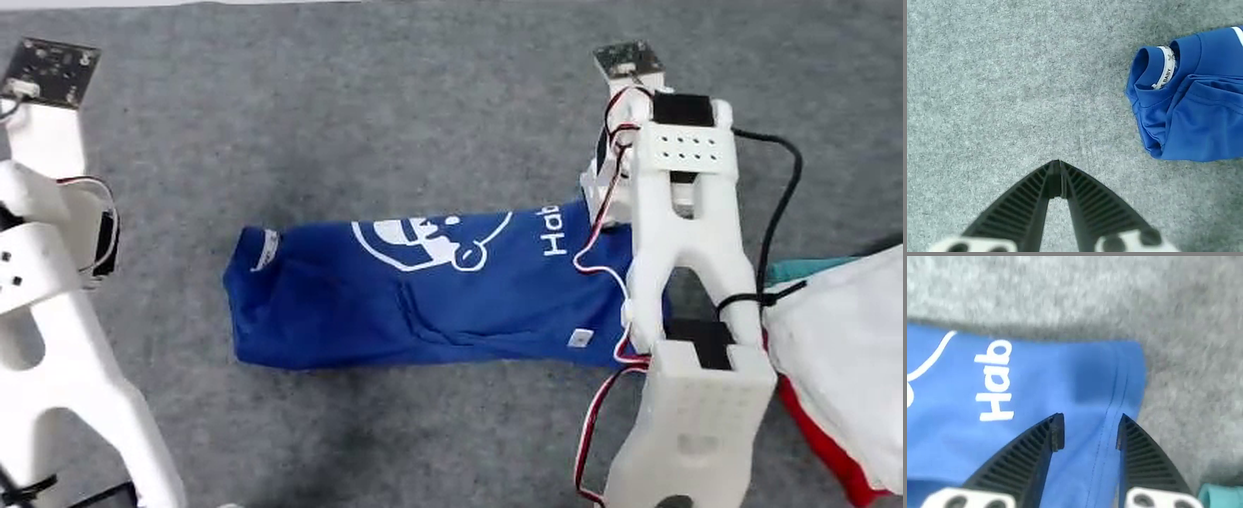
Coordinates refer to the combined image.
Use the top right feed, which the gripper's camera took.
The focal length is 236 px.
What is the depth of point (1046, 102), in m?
0.27
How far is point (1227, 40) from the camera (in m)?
0.22
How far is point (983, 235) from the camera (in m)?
0.08
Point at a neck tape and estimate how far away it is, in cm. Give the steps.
Pixel: (1166, 65)
Edges: (1162, 87), (1168, 46)
Size in pixels = sqrt((1168 - 1162)^2 + (87 - 46)^2) = 41 px
Physical size: about 3.9 cm
Distance = focal length * physical size / size in pixels = 236 * 3.9 / 41 = 22.4 cm
